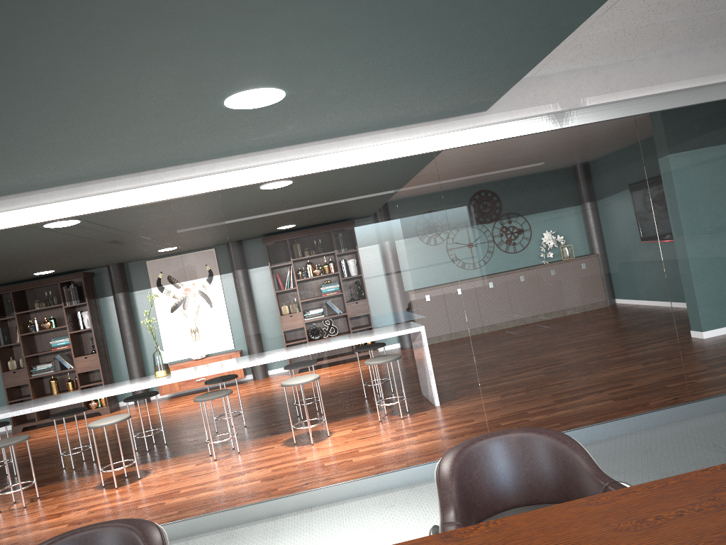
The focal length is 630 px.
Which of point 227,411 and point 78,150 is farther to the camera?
point 227,411

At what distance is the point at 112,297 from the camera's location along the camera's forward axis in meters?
9.16

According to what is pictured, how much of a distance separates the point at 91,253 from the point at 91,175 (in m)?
4.08

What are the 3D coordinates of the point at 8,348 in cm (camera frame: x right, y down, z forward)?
(-497, 107, 881)

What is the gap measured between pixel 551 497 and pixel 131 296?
8.47m

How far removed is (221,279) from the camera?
3584 millimetres

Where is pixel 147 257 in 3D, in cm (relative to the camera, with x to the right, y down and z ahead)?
(-309, -21, 900)

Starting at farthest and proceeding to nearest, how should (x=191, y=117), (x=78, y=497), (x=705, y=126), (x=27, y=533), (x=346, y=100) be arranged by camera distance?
(x=78, y=497), (x=27, y=533), (x=705, y=126), (x=346, y=100), (x=191, y=117)

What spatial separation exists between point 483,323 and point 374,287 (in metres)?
0.68

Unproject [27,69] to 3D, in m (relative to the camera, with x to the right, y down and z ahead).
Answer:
(-0.97, -0.58, 1.81)

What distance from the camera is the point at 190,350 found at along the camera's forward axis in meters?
9.23

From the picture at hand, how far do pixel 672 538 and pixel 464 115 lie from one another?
287 cm

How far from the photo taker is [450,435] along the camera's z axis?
3.69m

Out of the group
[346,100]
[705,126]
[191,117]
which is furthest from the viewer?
[705,126]

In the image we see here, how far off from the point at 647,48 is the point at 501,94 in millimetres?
994

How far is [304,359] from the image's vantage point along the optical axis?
3614mm

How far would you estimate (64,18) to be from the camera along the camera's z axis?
1.55 metres

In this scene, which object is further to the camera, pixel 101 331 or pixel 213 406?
pixel 101 331

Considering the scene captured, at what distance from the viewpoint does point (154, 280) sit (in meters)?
9.20

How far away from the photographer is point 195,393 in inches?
353

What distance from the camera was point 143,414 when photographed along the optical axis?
8007 mm

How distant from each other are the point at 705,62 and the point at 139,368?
7.83 m

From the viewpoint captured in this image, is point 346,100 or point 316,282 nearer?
point 346,100
